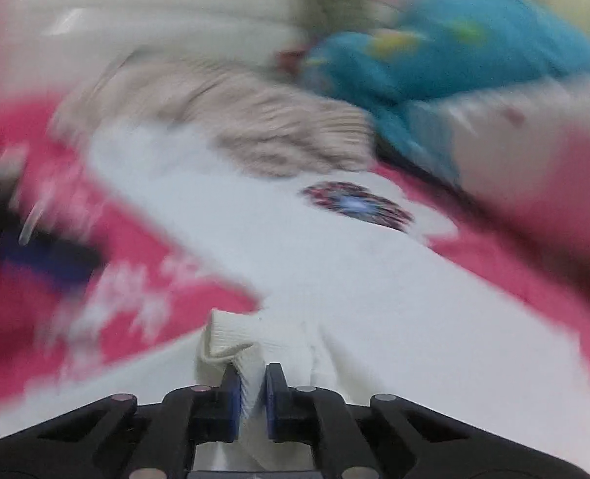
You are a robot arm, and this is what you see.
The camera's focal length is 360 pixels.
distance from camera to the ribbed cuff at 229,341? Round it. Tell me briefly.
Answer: The depth is 15 centimetres.
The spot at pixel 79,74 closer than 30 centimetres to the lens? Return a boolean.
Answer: false
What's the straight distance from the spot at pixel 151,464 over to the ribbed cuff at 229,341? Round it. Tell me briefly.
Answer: 9 centimetres
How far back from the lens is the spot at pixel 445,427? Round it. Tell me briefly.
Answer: Close to 7 centimetres.
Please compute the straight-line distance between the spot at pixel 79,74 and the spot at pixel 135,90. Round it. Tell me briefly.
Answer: Best guess: 29 centimetres.
